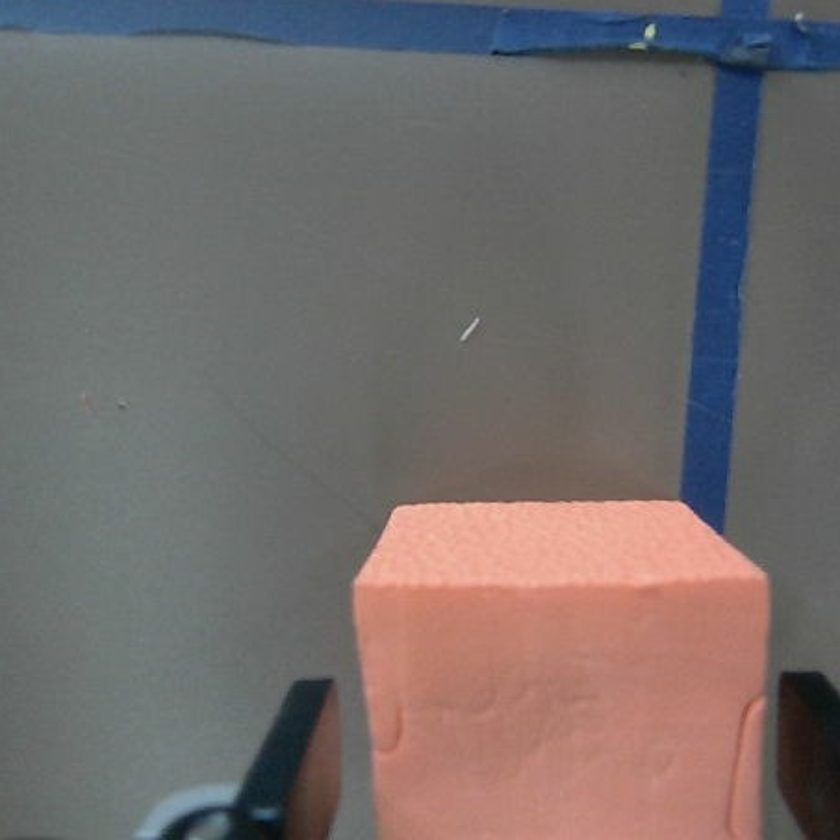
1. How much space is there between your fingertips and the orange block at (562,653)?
1.8in
